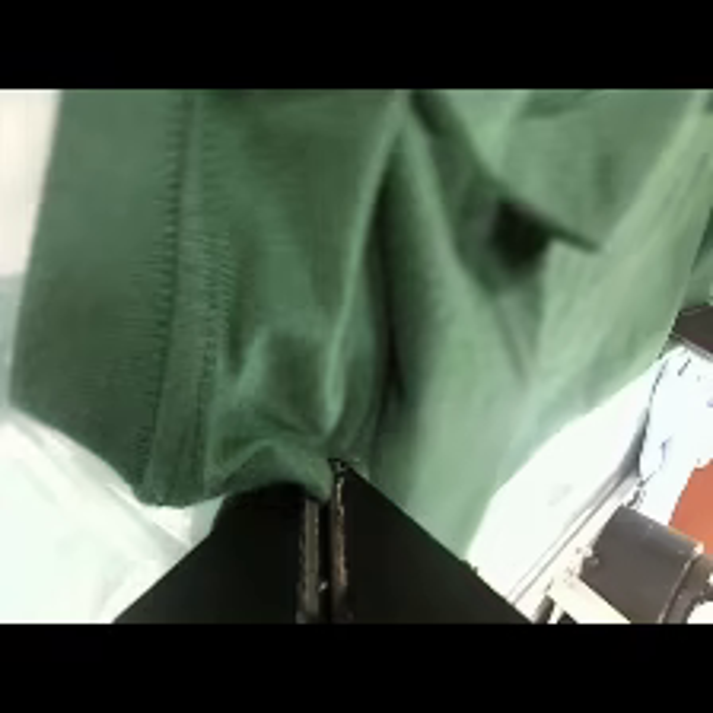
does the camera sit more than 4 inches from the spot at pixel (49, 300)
yes
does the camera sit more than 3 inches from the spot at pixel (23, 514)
yes
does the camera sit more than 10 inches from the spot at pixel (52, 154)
no
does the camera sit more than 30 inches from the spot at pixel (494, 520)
no
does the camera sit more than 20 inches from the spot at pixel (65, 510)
no
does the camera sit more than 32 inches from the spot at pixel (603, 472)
no
